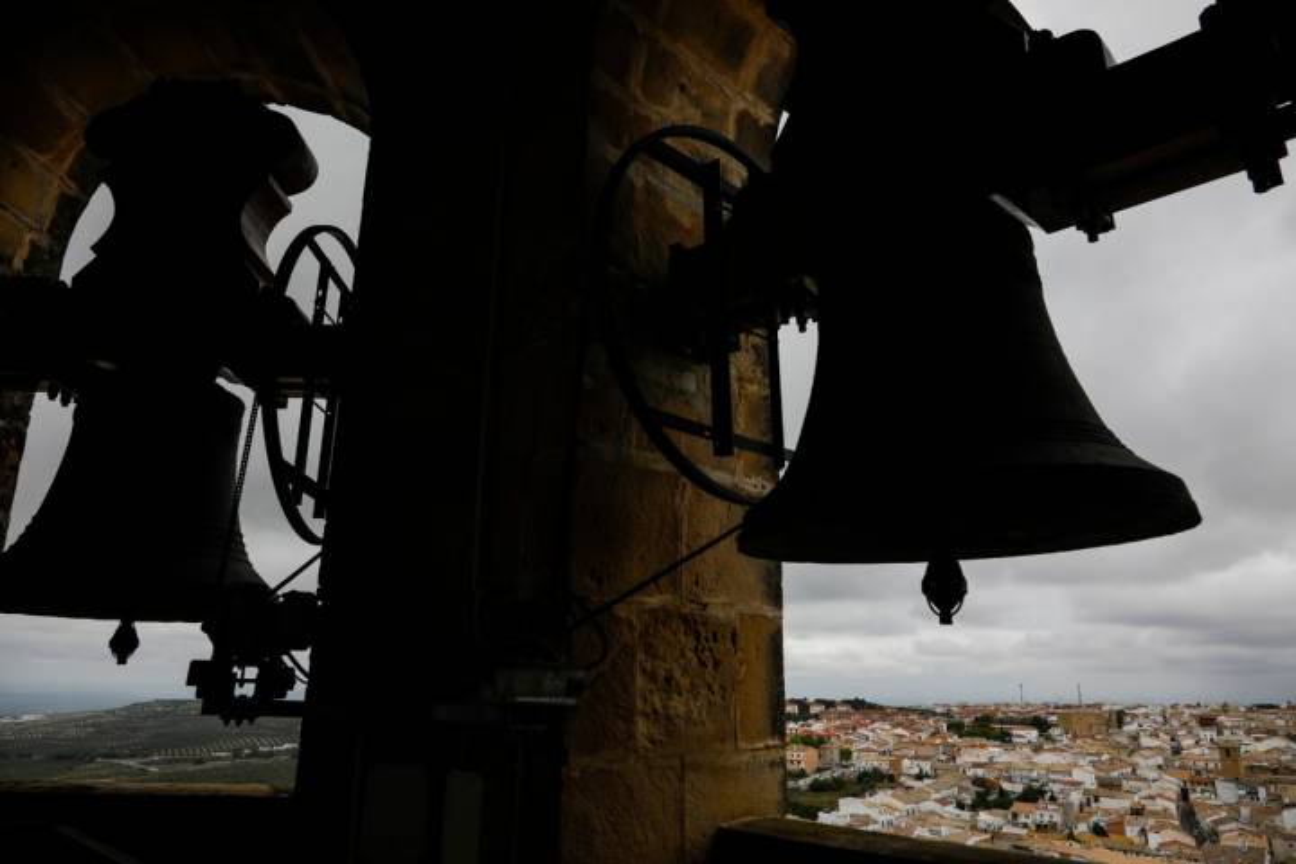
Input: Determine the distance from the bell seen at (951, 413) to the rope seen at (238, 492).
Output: About 2.60 metres apart.
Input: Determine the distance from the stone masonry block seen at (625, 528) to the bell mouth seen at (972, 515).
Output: About 0.93 metres apart.
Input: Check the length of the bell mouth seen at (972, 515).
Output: Approximately 1.04 metres.
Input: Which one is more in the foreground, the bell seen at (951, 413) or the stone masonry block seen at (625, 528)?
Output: The bell is closest.
